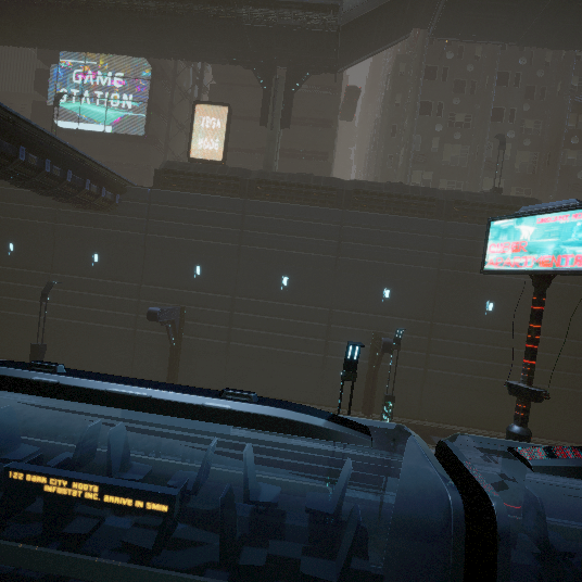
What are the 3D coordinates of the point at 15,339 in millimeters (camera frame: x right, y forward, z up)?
(-17843, 22872, -3185)

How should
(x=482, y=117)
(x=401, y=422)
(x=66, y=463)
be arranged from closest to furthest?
1. (x=66, y=463)
2. (x=401, y=422)
3. (x=482, y=117)

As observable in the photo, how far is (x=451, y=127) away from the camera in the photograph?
103 feet

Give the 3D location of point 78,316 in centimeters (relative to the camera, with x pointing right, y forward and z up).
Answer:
(-1341, 2227, -166)

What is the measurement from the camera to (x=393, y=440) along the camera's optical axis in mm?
16842

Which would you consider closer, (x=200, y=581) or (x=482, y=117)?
(x=200, y=581)

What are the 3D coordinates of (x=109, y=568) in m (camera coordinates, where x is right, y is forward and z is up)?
(-1.95, 3.66, -2.98)

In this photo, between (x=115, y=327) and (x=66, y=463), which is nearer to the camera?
(x=66, y=463)

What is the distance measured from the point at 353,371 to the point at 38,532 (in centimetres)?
652

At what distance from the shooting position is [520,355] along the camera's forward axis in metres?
19.8

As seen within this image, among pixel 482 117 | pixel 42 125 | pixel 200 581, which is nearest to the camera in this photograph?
pixel 200 581

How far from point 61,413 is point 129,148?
26.4 m

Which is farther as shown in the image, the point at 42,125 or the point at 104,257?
the point at 42,125

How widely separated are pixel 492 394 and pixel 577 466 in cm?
1860

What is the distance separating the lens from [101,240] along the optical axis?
22200 mm

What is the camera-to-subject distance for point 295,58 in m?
25.0

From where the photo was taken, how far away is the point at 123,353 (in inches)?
874

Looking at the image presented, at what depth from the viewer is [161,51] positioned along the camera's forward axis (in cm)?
2682

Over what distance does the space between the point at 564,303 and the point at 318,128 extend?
23.6 meters

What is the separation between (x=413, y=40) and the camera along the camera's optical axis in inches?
1369

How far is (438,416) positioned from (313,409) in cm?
1880

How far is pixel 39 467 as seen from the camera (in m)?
3.79

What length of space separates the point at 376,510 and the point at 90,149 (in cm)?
3751
